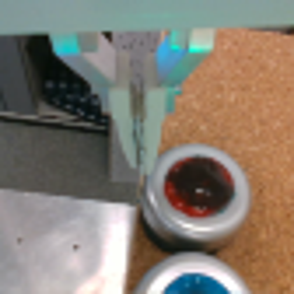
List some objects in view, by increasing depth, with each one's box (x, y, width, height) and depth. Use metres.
silver round metal container: [133, 252, 119, 42], 0.197 m
silver round metal container: [140, 144, 112, 108], 0.217 m
silver metal plate: [0, 189, 136, 105], 0.664 m

